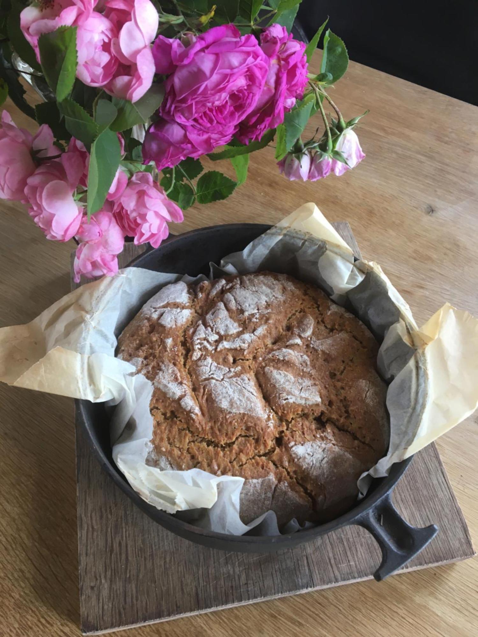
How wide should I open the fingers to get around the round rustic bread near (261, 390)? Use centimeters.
22.4 cm

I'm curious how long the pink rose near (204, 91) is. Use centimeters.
9.2 cm

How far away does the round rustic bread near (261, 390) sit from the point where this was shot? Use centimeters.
62.6 cm

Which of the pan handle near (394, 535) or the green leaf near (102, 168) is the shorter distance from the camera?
the green leaf

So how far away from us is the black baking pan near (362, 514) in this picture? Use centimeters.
54.2 cm

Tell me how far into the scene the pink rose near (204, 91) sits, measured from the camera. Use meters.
0.436 m

